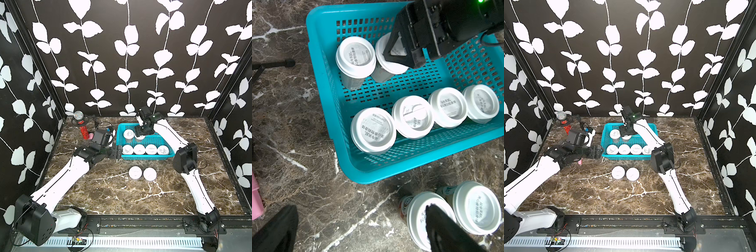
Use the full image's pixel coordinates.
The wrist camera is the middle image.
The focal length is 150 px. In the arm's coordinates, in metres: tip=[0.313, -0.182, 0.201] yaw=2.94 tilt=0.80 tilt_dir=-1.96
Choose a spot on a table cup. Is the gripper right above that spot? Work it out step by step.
Table cup: at (416, 216)
Going straight down, the gripper lands at: (342, 190)
Gap right in the image: about 0.099 m
Gap up in the image: about -0.028 m
Image right, in the arm's axes = (cos(yaw), sin(yaw)) = (cos(2.94), sin(2.94)) = (-0.980, 0.200)
Image up, in the arm's axes = (-sin(yaw), cos(yaw)) = (-0.200, -0.980)
Move = gap right * image right + gap up * image up = 0.099 * (-0.980, 0.200) + (-0.028) * (-0.200, -0.980) = (-0.091, 0.047) m
Goal = tip + move = (0.313, -0.182) + (-0.091, 0.047) = (0.222, -0.135) m
Length of the move = sqrt((-0.091)^2 + 0.047^2) = 0.102 m
Lined up (within 0.02 m)? 0.102 >= 0.02, so no
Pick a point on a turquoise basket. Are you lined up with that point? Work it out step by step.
Turquoise basket: at (425, 157)
Going straight down, the gripper lands at: (342, 190)
Gap right in the image: about 0.103 m
Gap up in the image: about 0.045 m
Image right, in the arm's axes = (cos(yaw), sin(yaw)) = (cos(2.94), sin(2.94)) = (-0.980, 0.200)
Image up, in the arm's axes = (-sin(yaw), cos(yaw)) = (-0.200, -0.980)
Move = gap right * image right + gap up * image up = 0.103 * (-0.980, 0.200) + 0.045 * (-0.200, -0.980) = (-0.110, -0.024) m
Goal = tip + move = (0.313, -0.182) + (-0.110, -0.024) = (0.203, -0.206) m
Length of the move = sqrt((-0.110)^2 + (-0.024)^2) = 0.113 m
Lined up (within 0.02 m)? 0.113 >= 0.02, so no
